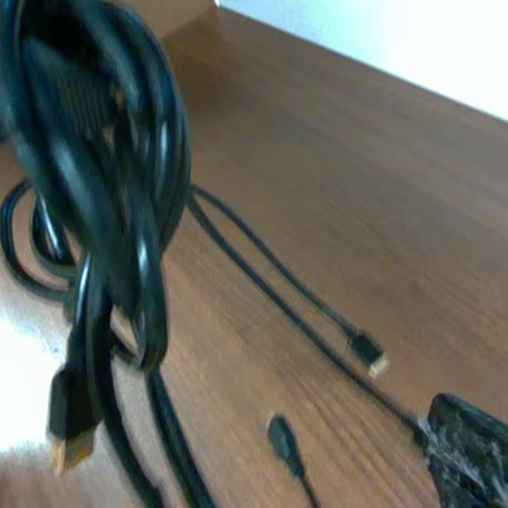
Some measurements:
Along the gripper's pointing direction, the plug at pixel column 74, row 418 lies ahead of the fingertips by 0.7 inches.
Measured against the claw, the plug at pixel column 74, row 418 lies left.
